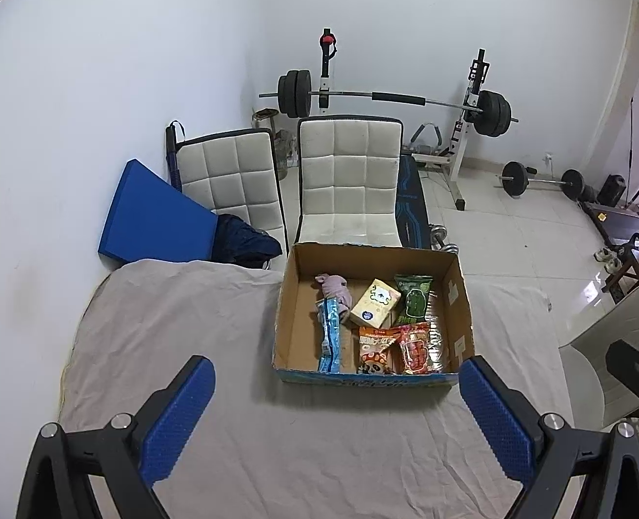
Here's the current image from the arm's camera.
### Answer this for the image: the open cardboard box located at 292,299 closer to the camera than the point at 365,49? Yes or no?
Yes

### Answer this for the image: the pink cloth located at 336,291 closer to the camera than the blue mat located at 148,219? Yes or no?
Yes

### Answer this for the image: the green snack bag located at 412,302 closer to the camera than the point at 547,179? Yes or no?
Yes

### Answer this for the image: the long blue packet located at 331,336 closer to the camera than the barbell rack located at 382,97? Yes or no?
Yes

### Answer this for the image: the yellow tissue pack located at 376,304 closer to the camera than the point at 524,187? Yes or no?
Yes

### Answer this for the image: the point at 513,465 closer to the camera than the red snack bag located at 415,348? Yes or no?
Yes

